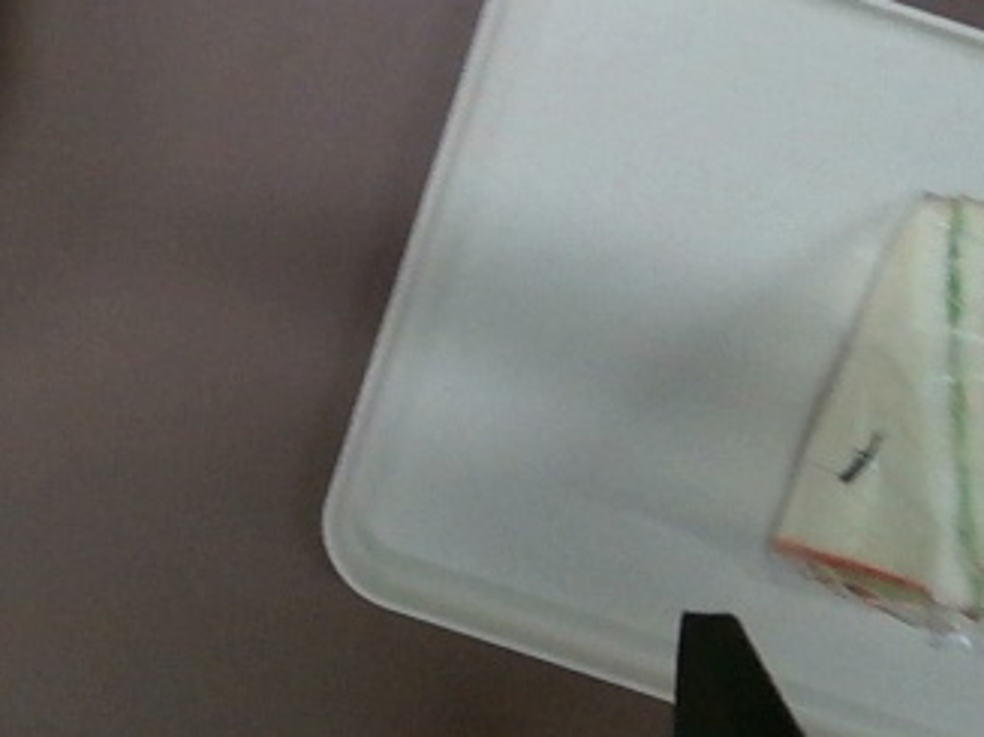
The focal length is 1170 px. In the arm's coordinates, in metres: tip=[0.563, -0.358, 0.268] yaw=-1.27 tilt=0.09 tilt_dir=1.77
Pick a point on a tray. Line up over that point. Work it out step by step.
Tray: at (699, 130)
Spot straight below the gripper: (454, 284)
Offset right in the picture ≈ 0.085 m
Offset up in the picture ≈ 0.055 m
Picture right, in the arm's axes = (cos(yaw), sin(yaw)) = (cos(-1.27), sin(-1.27)) = (0.296, -0.955)
Picture up, in the arm's axes = (-sin(yaw), cos(yaw)) = (0.955, 0.296)
Move = offset right × picture right + offset up × picture up = 0.085 × (0.296, -0.955) + 0.055 × (0.955, 0.296) = (0.078, -0.065) m
Target = tip + move = (0.563, -0.358) + (0.078, -0.065) = (0.641, -0.423) m
Distance to move = √(0.078² + (-0.065)²) = 0.102 m
Lined up to begin with (within 0.02 m)? 0.102 ≥ 0.02, so no
